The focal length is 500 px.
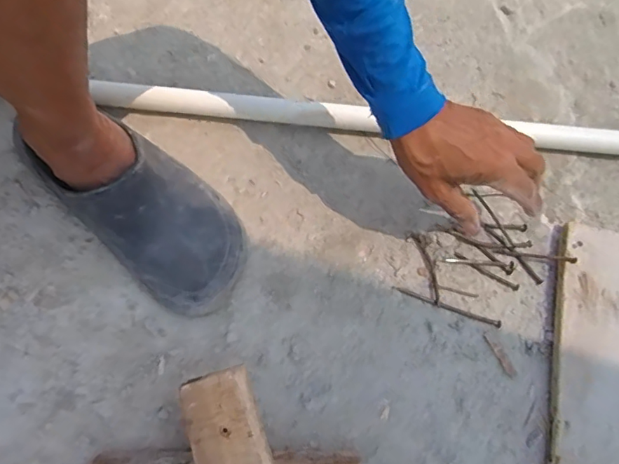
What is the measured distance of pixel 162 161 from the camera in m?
0.474

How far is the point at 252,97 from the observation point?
53.5cm

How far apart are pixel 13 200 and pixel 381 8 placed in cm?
39.7

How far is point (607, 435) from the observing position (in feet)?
1.497

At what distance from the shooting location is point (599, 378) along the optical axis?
0.475 meters

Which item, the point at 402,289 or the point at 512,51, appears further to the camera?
the point at 512,51

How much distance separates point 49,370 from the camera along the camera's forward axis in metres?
0.436

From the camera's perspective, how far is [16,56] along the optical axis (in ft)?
0.782

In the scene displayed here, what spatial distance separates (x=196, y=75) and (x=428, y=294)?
0.356 metres

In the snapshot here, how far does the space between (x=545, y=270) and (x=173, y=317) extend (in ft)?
1.228

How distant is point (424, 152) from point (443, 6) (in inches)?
13.39

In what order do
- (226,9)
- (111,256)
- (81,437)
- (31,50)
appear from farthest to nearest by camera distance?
(226,9) > (111,256) > (81,437) > (31,50)

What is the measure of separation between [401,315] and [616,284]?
214 mm

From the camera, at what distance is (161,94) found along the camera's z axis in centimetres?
52.7

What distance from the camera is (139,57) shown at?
0.569 m

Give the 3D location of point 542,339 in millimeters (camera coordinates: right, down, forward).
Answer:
(225, 104, 497)

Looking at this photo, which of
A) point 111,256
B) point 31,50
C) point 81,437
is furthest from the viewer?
point 111,256

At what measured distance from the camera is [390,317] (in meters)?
0.485

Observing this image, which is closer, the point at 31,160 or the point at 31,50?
the point at 31,50

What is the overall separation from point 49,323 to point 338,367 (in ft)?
0.895

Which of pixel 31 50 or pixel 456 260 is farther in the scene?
pixel 456 260

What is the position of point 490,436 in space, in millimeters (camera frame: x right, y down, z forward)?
(161, 183, 457)

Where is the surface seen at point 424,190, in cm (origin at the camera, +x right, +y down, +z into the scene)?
(9.7, -3.5, 42.7)
